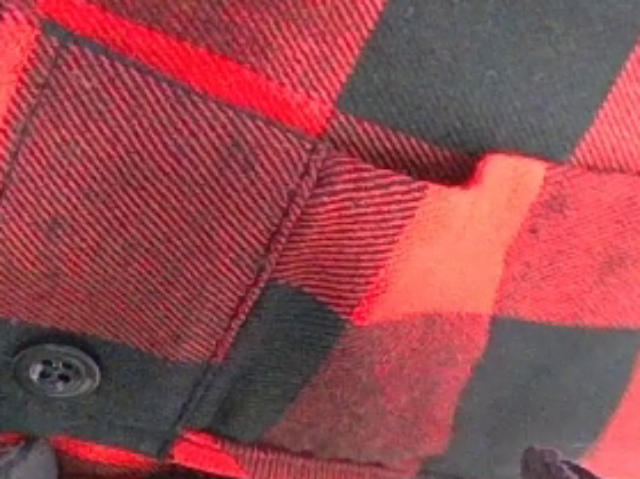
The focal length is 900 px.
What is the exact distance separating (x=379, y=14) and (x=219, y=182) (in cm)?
3.1

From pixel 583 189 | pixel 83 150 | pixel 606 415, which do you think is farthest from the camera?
pixel 606 415

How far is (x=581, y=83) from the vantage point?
0.140m

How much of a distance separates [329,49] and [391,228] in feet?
0.089

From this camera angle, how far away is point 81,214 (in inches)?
4.86

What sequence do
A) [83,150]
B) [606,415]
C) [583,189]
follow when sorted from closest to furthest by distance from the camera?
[83,150], [583,189], [606,415]

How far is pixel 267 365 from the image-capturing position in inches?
5.68

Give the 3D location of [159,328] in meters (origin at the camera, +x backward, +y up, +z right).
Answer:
(-0.135, -0.014, -0.024)

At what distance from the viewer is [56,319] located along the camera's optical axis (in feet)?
0.427

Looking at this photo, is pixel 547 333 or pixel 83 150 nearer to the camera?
pixel 83 150

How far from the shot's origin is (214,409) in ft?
0.478

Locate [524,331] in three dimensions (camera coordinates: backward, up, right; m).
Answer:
(-0.157, -0.016, 0.036)

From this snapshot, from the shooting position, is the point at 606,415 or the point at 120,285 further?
the point at 606,415

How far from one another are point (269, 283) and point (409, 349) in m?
0.029

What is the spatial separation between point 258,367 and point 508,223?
1.83 inches

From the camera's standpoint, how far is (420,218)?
136 mm

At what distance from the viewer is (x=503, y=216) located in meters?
0.145

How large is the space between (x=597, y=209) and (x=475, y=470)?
0.180 ft

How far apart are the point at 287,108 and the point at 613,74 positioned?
0.170 feet

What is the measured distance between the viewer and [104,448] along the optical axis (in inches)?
5.72

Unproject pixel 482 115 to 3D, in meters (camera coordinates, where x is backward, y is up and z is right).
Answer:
(-0.137, 0.018, 0.024)

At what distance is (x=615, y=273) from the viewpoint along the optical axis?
0.157 metres

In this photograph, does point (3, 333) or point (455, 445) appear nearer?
point (3, 333)
